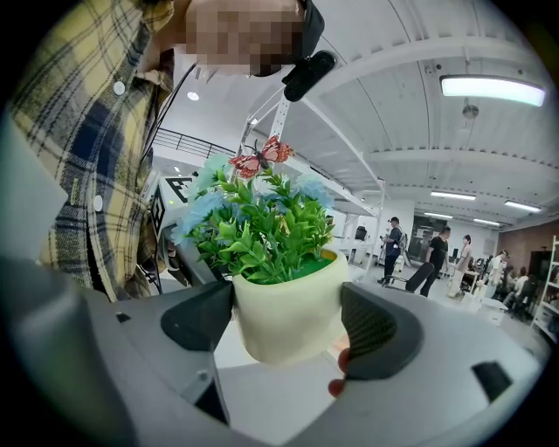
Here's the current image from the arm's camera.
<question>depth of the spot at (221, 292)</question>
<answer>7.8 cm</answer>
